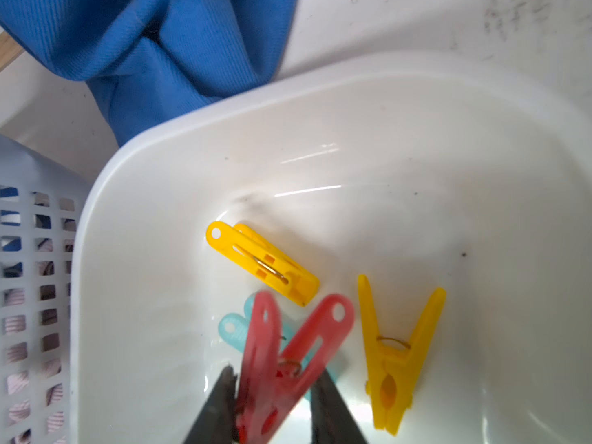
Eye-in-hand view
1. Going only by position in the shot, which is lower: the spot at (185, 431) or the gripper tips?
the spot at (185, 431)
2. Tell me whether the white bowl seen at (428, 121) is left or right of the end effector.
right
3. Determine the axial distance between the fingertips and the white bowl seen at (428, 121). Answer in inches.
0.6
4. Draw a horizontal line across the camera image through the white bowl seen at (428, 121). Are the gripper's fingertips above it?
no
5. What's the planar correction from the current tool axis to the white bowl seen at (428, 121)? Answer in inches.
right: 1.6, up: 3.1
